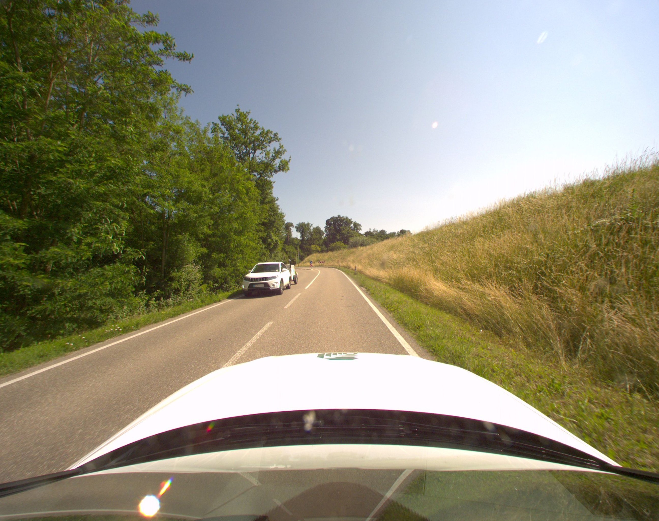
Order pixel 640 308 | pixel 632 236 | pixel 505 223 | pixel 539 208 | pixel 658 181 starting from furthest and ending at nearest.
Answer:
pixel 505 223, pixel 539 208, pixel 658 181, pixel 632 236, pixel 640 308

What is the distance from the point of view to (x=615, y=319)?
3.42 meters

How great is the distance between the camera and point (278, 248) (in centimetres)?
3808

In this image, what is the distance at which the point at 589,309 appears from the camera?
4.21 metres

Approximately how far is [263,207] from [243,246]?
689 cm

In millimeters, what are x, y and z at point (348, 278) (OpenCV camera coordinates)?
(1257, 1590, 20743)

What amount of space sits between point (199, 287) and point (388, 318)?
13.1m

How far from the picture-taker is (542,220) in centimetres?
930

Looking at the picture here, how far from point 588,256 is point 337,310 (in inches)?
235

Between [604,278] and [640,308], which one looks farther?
[604,278]

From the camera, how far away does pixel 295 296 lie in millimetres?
10909

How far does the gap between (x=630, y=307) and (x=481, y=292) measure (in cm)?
263

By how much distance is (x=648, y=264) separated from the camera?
4.45 metres

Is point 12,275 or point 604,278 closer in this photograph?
point 604,278

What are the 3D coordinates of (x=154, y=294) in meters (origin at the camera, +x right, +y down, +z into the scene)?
(-8.32, 1.65, 11.45)

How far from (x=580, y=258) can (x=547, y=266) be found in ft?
2.26

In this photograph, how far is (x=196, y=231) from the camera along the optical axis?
1297 cm

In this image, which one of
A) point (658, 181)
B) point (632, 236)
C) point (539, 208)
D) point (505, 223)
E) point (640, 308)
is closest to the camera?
point (640, 308)

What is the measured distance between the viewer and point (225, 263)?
17240 millimetres

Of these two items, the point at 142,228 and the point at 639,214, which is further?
the point at 142,228

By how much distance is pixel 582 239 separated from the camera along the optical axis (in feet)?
20.7

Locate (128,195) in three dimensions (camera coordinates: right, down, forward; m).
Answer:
(-8.08, -2.48, 9.70)

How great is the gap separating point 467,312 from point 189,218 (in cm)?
1233
